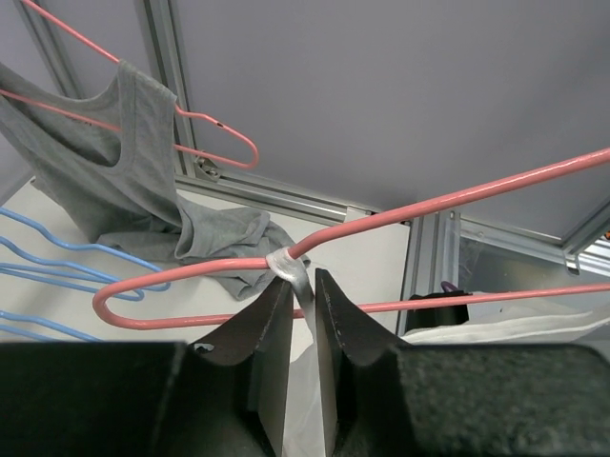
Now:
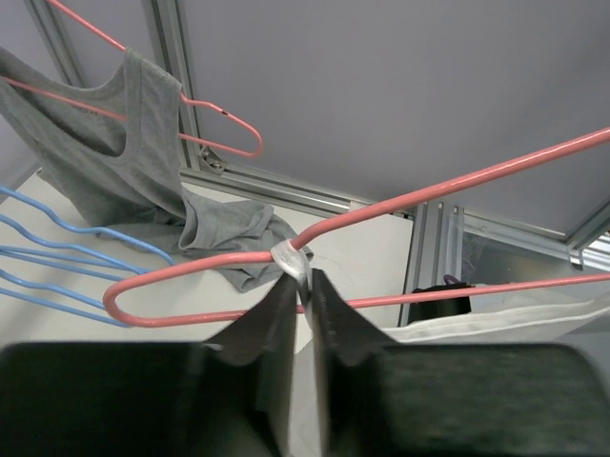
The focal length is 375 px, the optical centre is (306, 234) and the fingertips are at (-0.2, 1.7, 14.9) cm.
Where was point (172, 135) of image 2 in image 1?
[167, 146]
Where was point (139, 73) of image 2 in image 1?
[133, 85]
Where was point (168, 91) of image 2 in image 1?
[162, 103]
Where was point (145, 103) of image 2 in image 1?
[139, 114]
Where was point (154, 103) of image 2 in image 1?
[149, 114]
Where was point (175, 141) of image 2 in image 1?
[171, 152]
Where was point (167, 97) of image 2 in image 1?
[161, 109]
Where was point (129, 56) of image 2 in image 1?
[123, 69]
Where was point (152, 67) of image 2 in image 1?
[146, 79]
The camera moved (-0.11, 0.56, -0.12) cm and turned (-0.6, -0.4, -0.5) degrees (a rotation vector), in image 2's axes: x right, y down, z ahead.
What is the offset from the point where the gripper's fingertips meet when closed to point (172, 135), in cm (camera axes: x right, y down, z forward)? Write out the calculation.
Same point in image 1: (167, 146)
Lens distortion: small
Without the rotation = (167, 146) rotated by (0.6, 0.4, 0.5) degrees = (170, 141)
Parallax in y = 141 - 135 = 6 px, too small to triangulate
Estimated depth ~ 35.5 cm
Right of the camera ~ -12.9 cm
Down from the camera ~ -9.4 cm
From the fingertips = (right, down, depth) - fingertips = (-12.9, -9.4, 35.5) - (-0.2, 1.7, 14.9) = (-12.7, -11.1, 20.6) cm
If I closed now, would that point be between the fingertips? no
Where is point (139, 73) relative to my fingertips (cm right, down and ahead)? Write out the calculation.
Same point in image 1: (133, 85)
Lens distortion: small
Without the rotation = (133, 85) rotated by (0.6, 0.4, 0.5) degrees = (137, 79)
Parallax in y = 79 - 73 = 6 px, too small to triangulate
Estimated depth ~ 30.6 cm
Right of the camera ~ -13.8 cm
Down from the camera ~ -13.3 cm
From the fingertips = (right, down, depth) - fingertips = (-13.8, -13.3, 30.6) - (-0.2, 1.7, 14.9) = (-13.6, -15.0, 15.7) cm
If I closed now, would that point be between the fingertips? no
